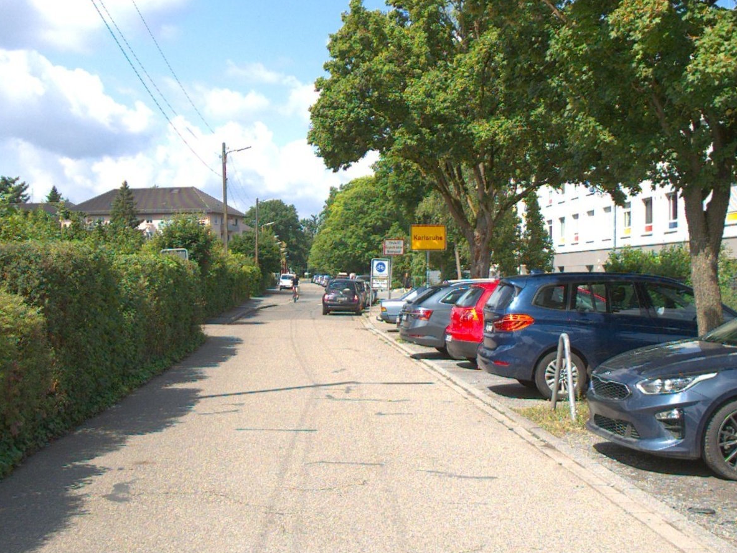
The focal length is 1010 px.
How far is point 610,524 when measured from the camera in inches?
257

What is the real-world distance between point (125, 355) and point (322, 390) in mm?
2929

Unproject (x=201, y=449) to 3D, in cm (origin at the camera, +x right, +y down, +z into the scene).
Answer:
(-152, 149, 904)

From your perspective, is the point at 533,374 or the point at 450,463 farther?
the point at 533,374

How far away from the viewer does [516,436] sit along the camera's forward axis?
10.3 m

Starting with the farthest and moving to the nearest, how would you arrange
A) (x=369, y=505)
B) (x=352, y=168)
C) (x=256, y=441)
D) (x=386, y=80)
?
(x=352, y=168) > (x=386, y=80) > (x=256, y=441) > (x=369, y=505)

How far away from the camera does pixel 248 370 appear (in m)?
17.2

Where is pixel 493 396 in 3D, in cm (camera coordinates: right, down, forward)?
(168, 154, 1370)

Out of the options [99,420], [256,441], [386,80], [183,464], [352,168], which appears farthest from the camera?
[352,168]

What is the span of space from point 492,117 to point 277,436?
46.9 feet

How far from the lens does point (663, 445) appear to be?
819cm

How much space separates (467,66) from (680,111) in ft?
37.9

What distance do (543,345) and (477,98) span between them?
40.8 feet

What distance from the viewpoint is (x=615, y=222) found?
58097 mm

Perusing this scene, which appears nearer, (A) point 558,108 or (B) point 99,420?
(B) point 99,420

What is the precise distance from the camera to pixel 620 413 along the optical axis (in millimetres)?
8632

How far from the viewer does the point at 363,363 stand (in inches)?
754

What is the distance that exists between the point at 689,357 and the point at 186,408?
6.02m

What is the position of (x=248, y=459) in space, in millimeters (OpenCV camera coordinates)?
(-1024, 1494, 8550)

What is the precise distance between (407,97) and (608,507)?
1617 cm

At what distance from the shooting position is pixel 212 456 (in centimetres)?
866

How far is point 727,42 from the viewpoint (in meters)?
9.18

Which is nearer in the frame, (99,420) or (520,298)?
(99,420)
